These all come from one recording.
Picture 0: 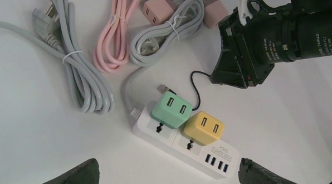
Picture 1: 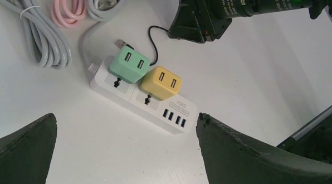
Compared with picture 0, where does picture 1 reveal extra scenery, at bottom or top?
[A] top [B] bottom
B
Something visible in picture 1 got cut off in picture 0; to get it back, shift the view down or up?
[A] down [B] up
A
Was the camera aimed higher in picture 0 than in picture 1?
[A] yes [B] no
A
